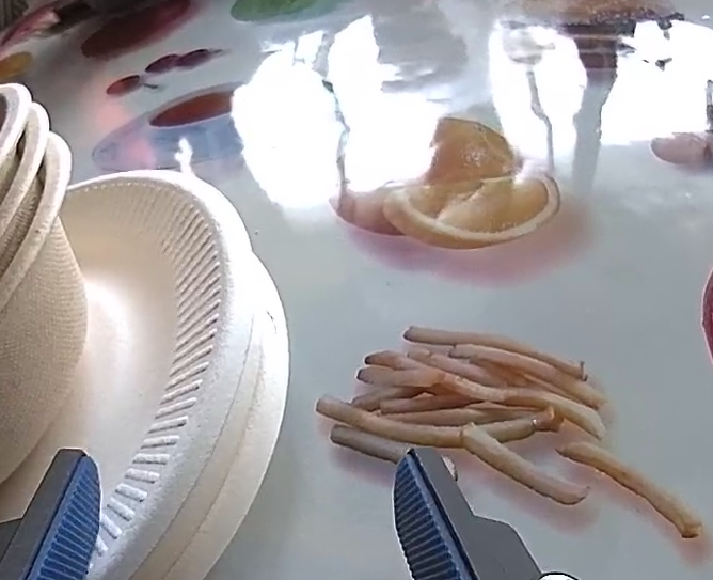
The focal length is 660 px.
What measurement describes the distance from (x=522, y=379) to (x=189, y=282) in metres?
0.084

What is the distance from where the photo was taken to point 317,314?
185mm

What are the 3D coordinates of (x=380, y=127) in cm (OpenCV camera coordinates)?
(1.0, -6.1, 24.6)

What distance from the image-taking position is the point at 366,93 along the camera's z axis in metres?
0.267

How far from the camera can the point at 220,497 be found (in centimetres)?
12.2

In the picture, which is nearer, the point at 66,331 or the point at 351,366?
the point at 66,331

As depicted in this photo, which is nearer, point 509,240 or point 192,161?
point 509,240

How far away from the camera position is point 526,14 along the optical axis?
0.957 ft

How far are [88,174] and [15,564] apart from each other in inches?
9.19

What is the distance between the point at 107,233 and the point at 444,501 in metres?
0.130

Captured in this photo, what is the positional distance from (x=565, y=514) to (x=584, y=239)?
83mm

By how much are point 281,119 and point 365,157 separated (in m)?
0.054

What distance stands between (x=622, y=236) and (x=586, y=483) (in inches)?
3.06

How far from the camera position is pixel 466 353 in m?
0.164

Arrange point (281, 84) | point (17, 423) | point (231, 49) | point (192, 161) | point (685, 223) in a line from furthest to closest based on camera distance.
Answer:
point (231, 49) > point (281, 84) > point (192, 161) > point (685, 223) > point (17, 423)

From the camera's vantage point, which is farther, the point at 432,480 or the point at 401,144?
the point at 401,144

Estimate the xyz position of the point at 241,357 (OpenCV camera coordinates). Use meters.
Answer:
(-0.023, 0.013, 0.130)

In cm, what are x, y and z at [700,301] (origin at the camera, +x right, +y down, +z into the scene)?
(9.3, 0.3, 15.9)

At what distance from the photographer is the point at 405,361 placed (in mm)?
166

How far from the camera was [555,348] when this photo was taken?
6.28 inches

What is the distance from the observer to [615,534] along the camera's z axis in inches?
4.86

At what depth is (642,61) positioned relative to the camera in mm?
243

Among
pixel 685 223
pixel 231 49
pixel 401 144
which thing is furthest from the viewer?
pixel 231 49
